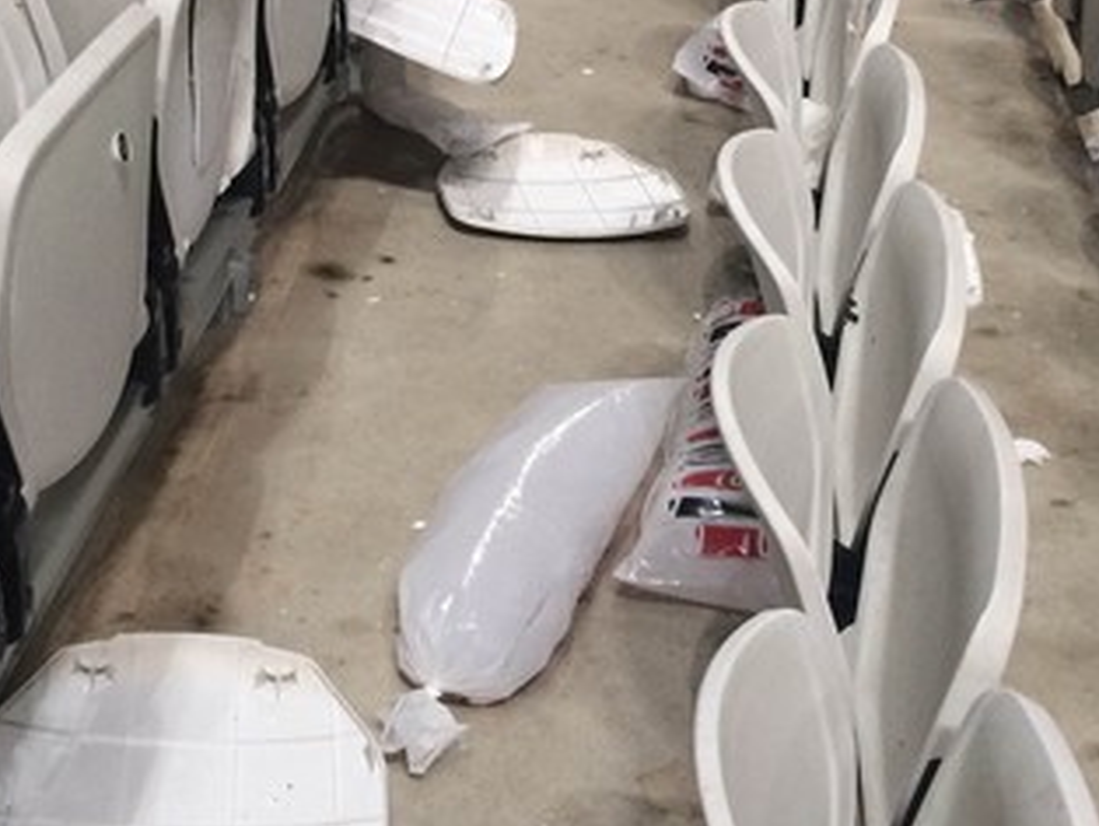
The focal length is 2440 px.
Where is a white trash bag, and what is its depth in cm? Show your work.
Position in the image: (523, 537)
Opposite edges: (393, 722), (624, 383)
Size in the image = sqrt((624 - 393)**2 + (722 - 383)**2) = 410 px
Real size ~ 43.2 cm
Depth = focal length * real size / size in the image = 2440 * 43.2 / 410 = 257.1 cm
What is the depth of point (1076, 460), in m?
3.200
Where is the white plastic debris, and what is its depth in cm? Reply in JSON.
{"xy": [180, 775], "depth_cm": 221.2}
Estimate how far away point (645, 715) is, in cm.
242.3
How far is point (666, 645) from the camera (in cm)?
252.5
